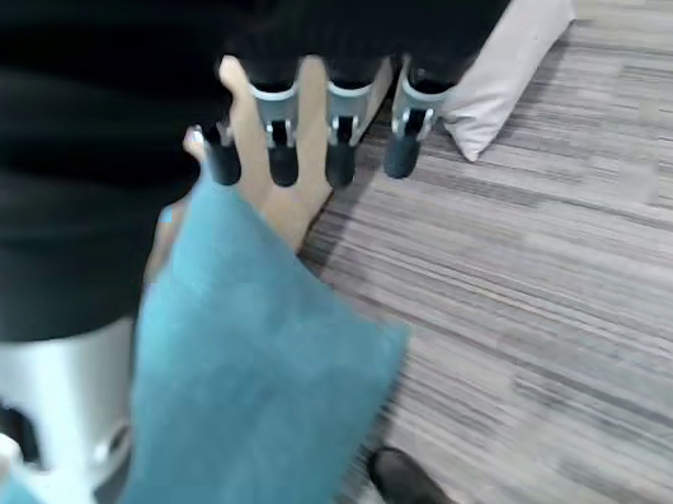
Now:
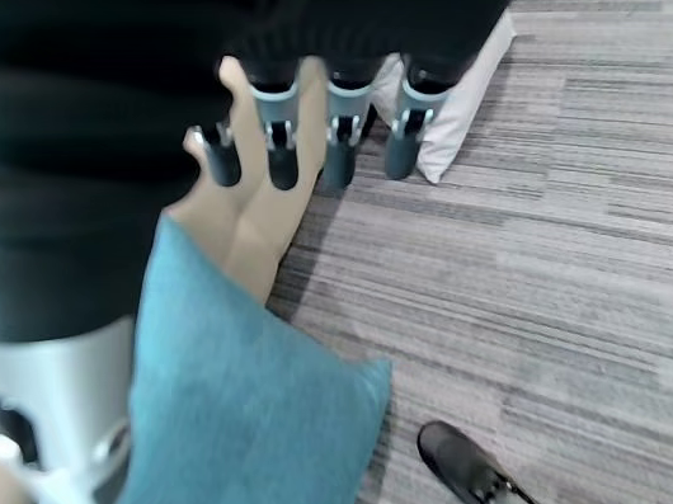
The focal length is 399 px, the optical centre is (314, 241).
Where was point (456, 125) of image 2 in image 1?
[500, 103]
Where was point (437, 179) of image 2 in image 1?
[475, 157]
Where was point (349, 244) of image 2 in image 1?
[379, 214]
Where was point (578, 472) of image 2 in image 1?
[582, 448]
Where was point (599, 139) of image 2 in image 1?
[649, 128]
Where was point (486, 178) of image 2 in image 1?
[526, 160]
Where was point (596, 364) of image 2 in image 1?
[614, 349]
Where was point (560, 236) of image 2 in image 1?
[595, 222]
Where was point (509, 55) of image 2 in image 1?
[565, 38]
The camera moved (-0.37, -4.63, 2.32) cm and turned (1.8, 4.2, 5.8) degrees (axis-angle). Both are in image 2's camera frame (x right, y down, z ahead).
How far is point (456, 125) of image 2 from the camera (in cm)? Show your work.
Same point in image 1: (500, 103)
Lens distortion: small
Corrected for the turn = (500, 103) rotated by (-1.8, -4.2, -5.8) degrees = (450, 105)
Parallax in y = 105 - 125 = -20 px
Pixels from centre = 105 - 241 = -136 px
Depth = (focal length · move down - pixels from centre · move ahead) / parallax = (399 · (-4.63) - (-136) · 2.32) / (-20) = (-1847.37 - (-315.52)) / (-20) = -1531.85 / (-20) = 76.6 cm
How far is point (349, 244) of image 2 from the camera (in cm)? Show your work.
Same point in image 1: (379, 214)
Lens distortion: small
Corrected for the turn = (379, 214) rotated by (-1.8, -4.2, -5.8) degrees = (347, 222)
Parallax in y = 222 - 244 = -22 px
Pixels from centre = 222 - 241 = -19 px
Depth = (focal length · move down - pixels from centre · move ahead) / parallax = (399 · (-4.63) - (-19) · 2.32) / (-22) = (-1847.37 - (-44.08)) / (-22) = -1803.29 / (-22) = 82.0 cm
